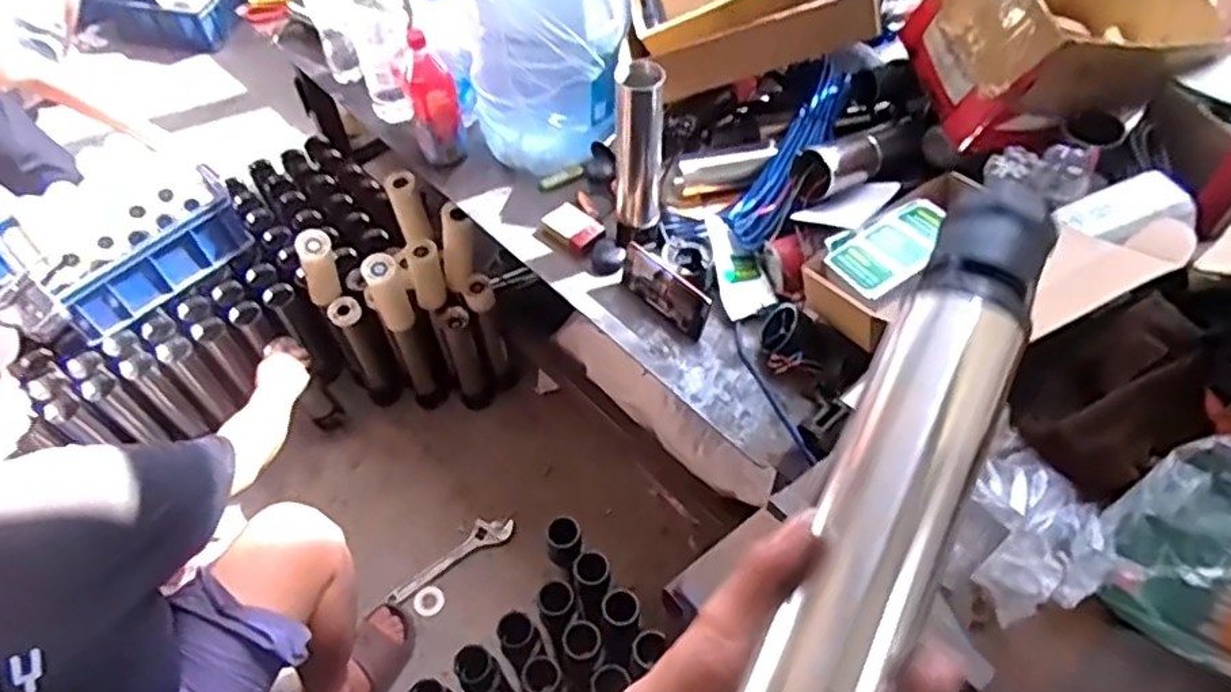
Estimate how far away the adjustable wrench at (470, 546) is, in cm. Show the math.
Edges: (384, 600), (515, 523)
Real span across the line of sight ≈ 31.3 cm
Span in pixels = √((515 − 384)² + (600 − 523)²) = 152 px
Focal length ≈ 770 px
Depth = focal length × real span ÷ span in pixels = 770 × 31.3 ÷ 152 = 158.6 cm
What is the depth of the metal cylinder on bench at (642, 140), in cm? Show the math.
Edges: (641, 57), (635, 235)
Real span across the line of sight ≈ 25.3 cm
Span in pixels = √((641 − 635)² + (235 − 57)²) = 178 px
Depth = focal length × real span ÷ span in pixels = 770 × 25.3 ÷ 178 = 109.4 cm
